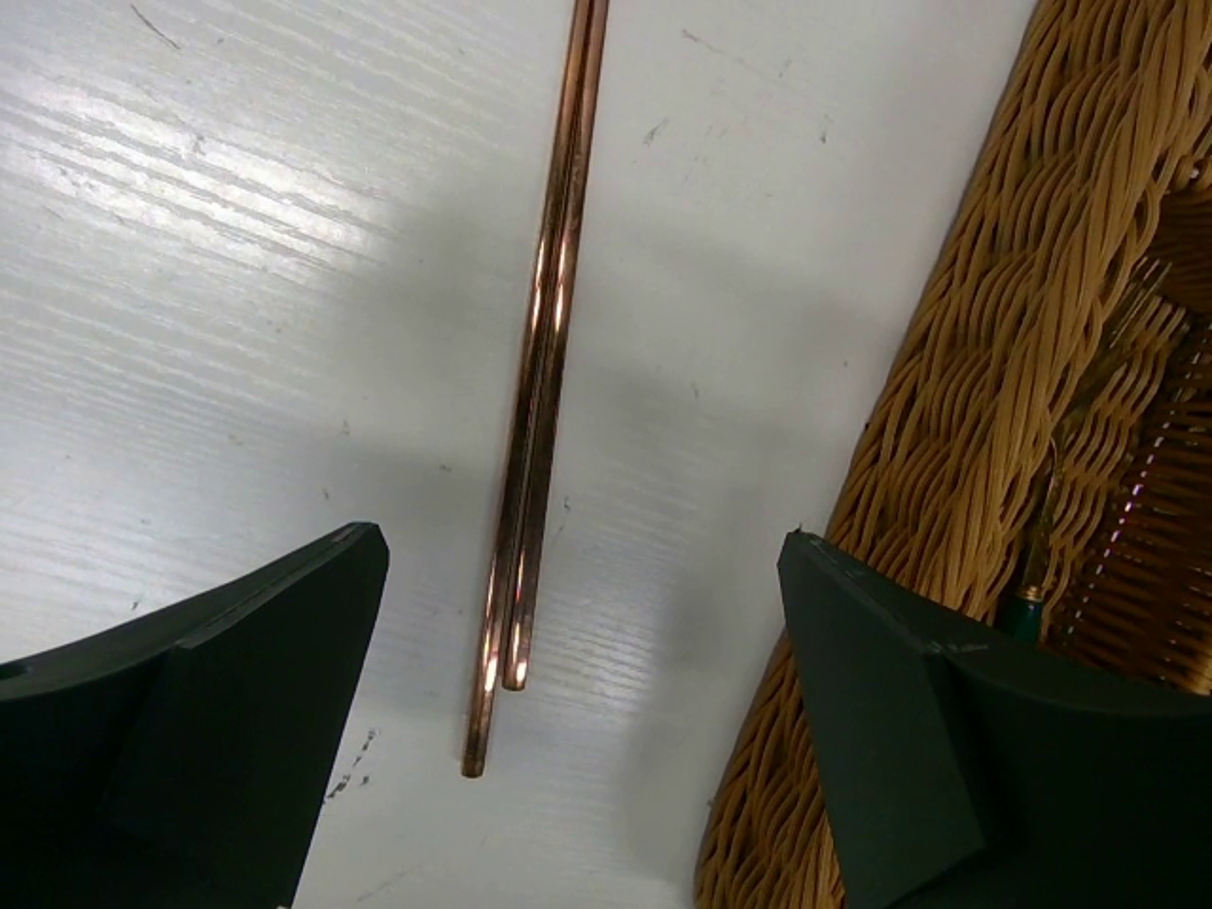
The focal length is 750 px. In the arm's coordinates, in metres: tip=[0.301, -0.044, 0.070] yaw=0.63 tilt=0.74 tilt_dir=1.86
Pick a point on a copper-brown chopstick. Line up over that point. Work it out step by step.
Copper-brown chopstick: at (506, 544)
Where the gripper would land: (523, 483)
Gap right in the image ≈ -0.005 m
Gap up in the image ≈ -0.017 m
Image right, in the arm's axes = (cos(yaw), sin(yaw)) = (cos(0.63), sin(0.63)) = (0.808, 0.589)
Image up, in the arm's axes = (-sin(yaw), cos(yaw)) = (-0.589, 0.808)
Move = gap right × image right + gap up × image up = -0.005 × (0.808, 0.589) + (-0.017) × (-0.589, 0.808) = (0.006, -0.017) m
Goal = tip + move = (0.301, -0.044) + (0.006, -0.017) = (0.307, -0.061) m
Length of the move = √(0.006² + (-0.017)²) = 0.018 m
Lined up already (within 0.02 m)? 0.018 < 0.02, so yes
